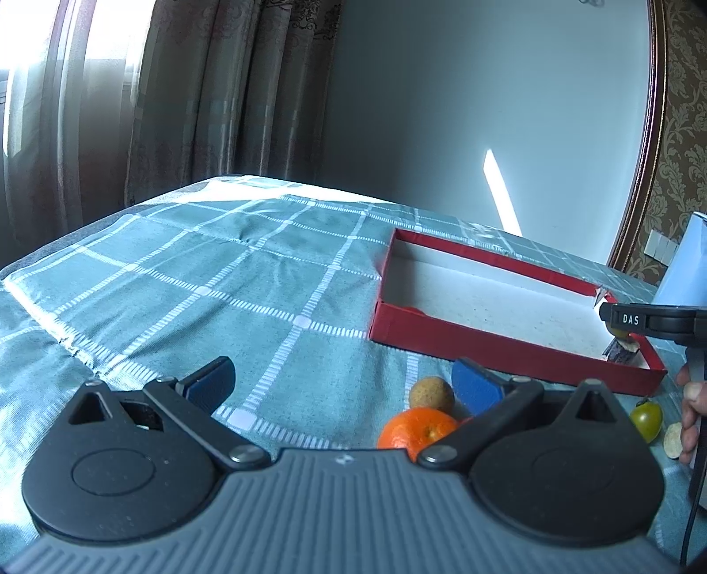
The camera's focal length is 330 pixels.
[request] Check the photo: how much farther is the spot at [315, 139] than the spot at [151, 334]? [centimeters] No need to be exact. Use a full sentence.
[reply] Taking the spot at [151, 334] as the reference, the spot at [315, 139] is farther away by 107 centimeters.
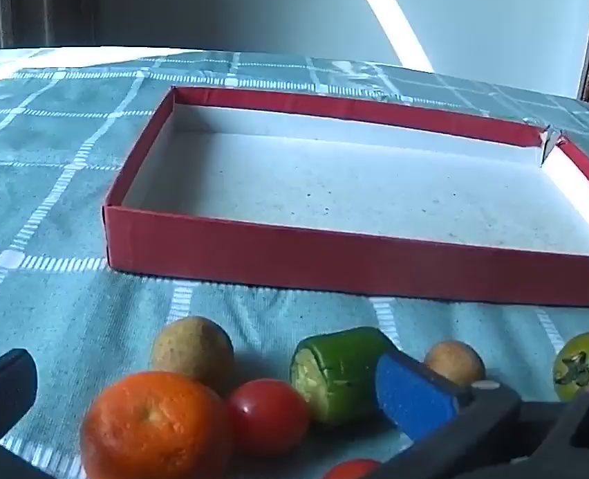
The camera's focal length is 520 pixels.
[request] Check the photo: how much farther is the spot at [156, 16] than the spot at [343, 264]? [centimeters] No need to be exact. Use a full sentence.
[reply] Taking the spot at [343, 264] as the reference, the spot at [156, 16] is farther away by 95 centimeters.
